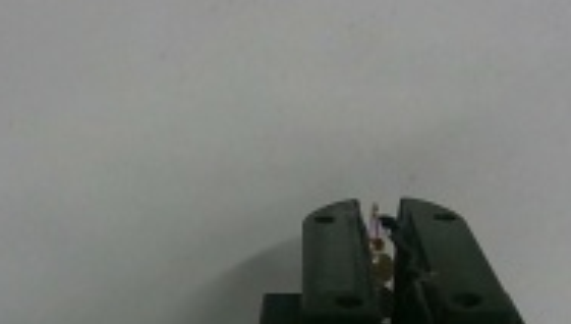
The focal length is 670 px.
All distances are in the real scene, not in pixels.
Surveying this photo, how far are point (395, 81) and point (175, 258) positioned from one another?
0.059 m

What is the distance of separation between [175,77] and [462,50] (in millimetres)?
62

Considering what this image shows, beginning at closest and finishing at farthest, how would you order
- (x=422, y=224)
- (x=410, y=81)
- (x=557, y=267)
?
(x=422, y=224)
(x=557, y=267)
(x=410, y=81)

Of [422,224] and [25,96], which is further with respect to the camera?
[25,96]

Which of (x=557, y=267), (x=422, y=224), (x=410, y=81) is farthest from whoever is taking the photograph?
(x=410, y=81)

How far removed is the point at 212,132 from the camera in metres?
0.136

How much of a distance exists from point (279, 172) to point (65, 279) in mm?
44

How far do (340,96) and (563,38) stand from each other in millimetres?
52

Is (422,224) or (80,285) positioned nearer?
(422,224)

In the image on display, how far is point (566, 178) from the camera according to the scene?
0.128 metres

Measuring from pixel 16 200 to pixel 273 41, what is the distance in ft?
0.204

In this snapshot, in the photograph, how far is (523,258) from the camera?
0.390 ft

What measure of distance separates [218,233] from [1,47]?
0.067 m

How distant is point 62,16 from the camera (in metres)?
0.154

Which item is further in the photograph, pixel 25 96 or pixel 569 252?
pixel 25 96

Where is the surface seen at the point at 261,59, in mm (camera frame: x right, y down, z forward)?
(-5, -21, 146)

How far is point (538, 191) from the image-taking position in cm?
12.6

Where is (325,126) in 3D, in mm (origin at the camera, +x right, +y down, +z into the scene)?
(8, -7, 136)

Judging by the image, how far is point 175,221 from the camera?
12.6cm

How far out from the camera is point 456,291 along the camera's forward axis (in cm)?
7.6

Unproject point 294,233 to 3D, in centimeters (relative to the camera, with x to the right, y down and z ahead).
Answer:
(0.2, 1.4, 12.4)

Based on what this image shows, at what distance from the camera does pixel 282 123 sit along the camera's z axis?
13.7 centimetres

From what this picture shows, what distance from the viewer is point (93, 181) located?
13.1cm
